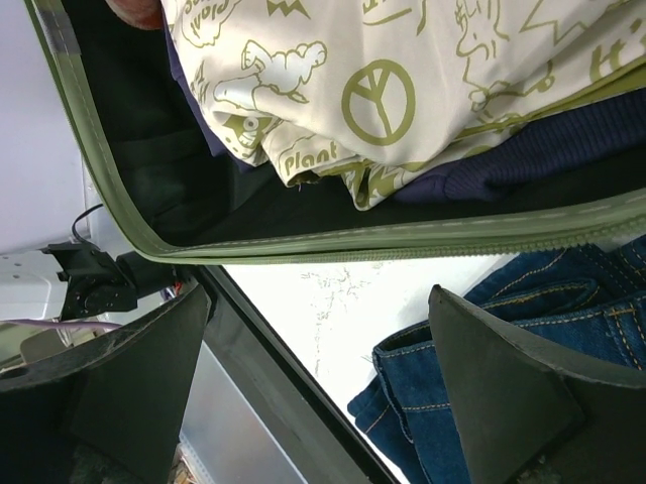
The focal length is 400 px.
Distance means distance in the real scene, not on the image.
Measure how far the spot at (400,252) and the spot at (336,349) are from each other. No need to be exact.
251 mm

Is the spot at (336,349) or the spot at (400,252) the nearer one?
the spot at (400,252)

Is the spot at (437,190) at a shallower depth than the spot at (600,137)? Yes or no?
no

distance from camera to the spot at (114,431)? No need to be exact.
84 mm

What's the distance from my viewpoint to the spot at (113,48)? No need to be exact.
328 mm

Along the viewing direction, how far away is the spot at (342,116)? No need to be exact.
158 mm

